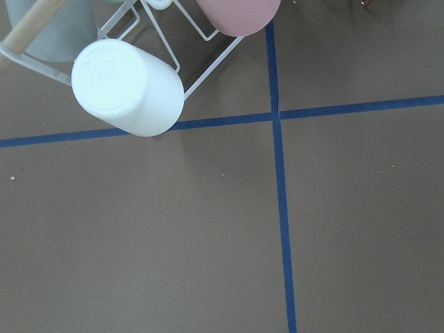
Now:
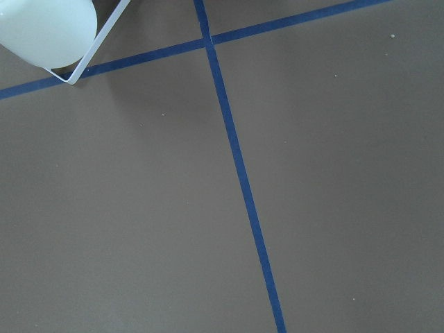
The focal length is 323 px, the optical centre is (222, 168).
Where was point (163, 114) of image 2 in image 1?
[223, 174]
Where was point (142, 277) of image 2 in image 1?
[179, 314]
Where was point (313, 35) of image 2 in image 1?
[377, 124]
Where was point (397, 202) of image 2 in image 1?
[436, 299]
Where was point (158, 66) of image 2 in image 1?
[226, 131]
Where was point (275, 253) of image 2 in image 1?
[304, 321]
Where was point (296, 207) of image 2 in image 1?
[332, 282]
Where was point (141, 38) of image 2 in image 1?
[216, 104]
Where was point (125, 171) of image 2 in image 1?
[181, 218]
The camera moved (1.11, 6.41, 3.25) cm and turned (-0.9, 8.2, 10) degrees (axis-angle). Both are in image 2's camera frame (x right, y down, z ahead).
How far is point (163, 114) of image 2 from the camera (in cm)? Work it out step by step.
In image 1: (223, 174)
Lens distortion: small
With the camera's turn undone = (223, 174) rotated by (0.9, -8.2, -10) degrees = (177, 173)
Parallax in y = 173 - 114 = 59 px
Pixels from centre = 173 - 168 = 5 px
Depth = (focal length * move down - pixels from centre * move ahead) / parallax = (323 * 6.41 - 5 * 3.25) / 59 = (2070.43 - 16.25) / 59 = 2054.18 / 59 = 34.8 cm
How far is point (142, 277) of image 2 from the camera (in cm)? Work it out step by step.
In image 1: (179, 314)
Lens distortion: small
With the camera's turn undone = (179, 314) rotated by (0.9, -8.2, -10) degrees = (158, 321)
Parallax in y = 321 - 277 = 44 px
Pixels from centre = 321 - 168 = 153 px
Depth = (focal length * move down - pixels from centre * move ahead) / parallax = (323 * 6.41 - 153 * 3.25) / 44 = (2070.43 - 497.25) / 44 = 1573.18 / 44 = 35.8 cm
